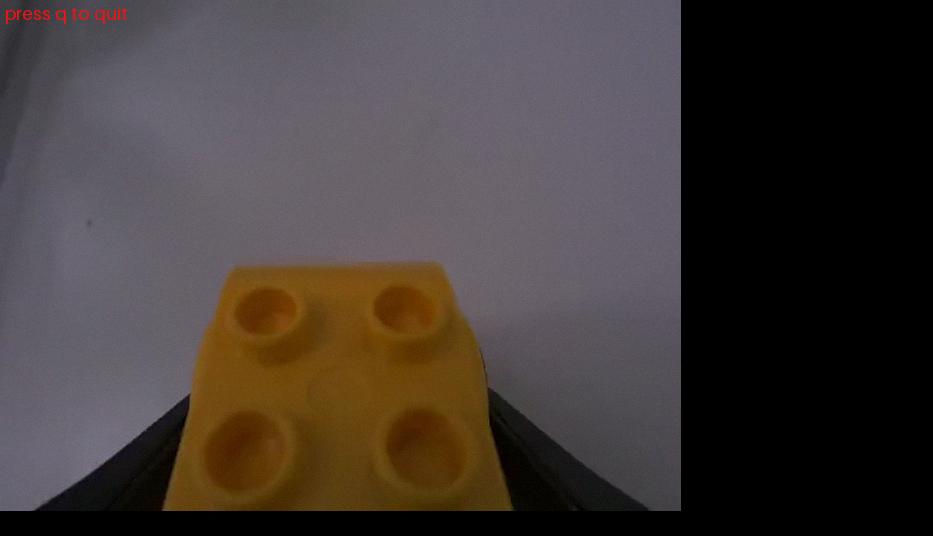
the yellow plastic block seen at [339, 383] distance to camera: 6 centimeters
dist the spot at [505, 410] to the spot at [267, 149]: 17 centimeters
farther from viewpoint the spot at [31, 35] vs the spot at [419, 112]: The spot at [31, 35]
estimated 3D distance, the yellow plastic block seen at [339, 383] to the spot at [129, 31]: 39 centimeters
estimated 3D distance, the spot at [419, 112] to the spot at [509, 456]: 14 centimeters
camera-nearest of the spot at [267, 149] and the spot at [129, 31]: The spot at [267, 149]
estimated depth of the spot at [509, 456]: 6 centimeters
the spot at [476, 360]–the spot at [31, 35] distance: 49 centimeters
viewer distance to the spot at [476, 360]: 7 centimeters
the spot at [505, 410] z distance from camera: 7 centimeters
